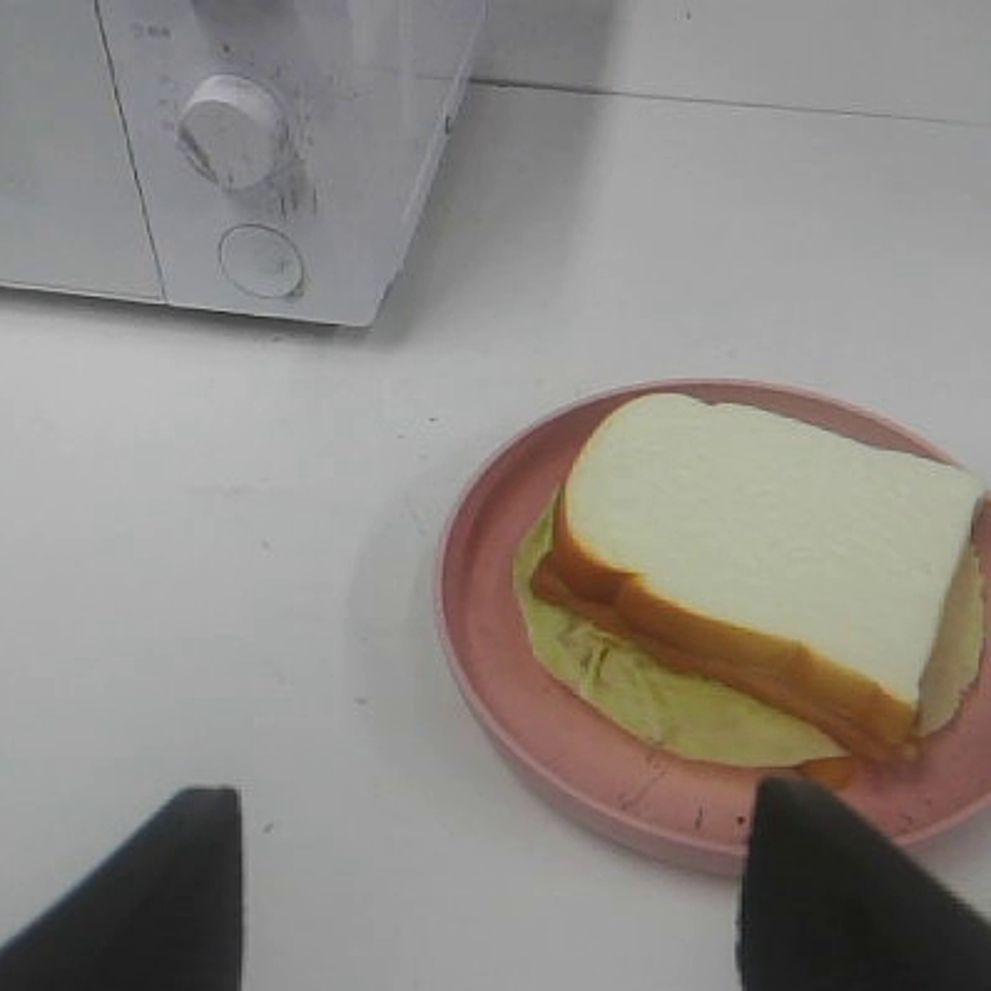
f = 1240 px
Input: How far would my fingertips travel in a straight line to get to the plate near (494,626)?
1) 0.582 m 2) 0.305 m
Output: 2
